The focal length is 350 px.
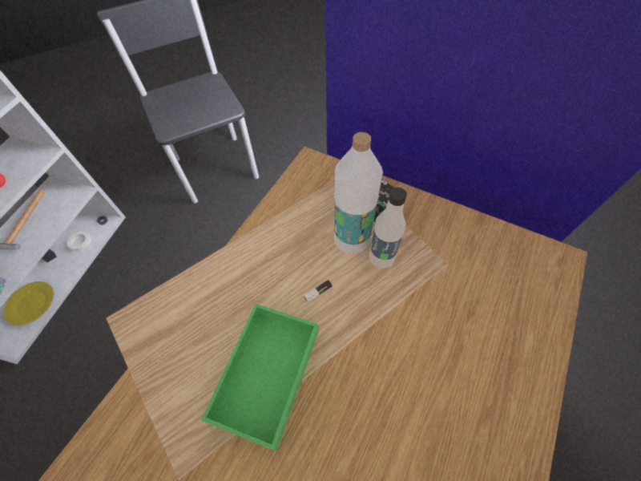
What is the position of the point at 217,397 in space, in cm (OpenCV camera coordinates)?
(-18.7, 28.4, 62.9)

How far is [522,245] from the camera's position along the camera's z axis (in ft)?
2.695

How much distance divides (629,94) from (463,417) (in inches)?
27.27

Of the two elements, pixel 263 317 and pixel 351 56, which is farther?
pixel 351 56

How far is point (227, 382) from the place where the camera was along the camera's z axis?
0.662m

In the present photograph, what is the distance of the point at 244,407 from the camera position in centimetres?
64.8

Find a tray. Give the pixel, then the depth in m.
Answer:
(263, 377), 0.675 m

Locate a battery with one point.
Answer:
(317, 290)

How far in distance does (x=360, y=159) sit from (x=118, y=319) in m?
0.610

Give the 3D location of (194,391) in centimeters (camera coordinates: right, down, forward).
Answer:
(-24.3, 29.1, 66.7)

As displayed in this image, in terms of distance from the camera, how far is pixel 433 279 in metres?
0.781

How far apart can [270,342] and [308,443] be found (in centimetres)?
19.6

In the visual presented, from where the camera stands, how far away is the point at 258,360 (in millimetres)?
692

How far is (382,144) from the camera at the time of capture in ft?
3.519

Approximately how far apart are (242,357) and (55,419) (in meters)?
1.265

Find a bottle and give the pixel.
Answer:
[356, 196]

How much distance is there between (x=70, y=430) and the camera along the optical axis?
54.61 inches

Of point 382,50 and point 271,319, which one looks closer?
point 271,319

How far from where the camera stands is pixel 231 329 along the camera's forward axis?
0.731 m

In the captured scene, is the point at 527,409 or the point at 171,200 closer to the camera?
the point at 527,409
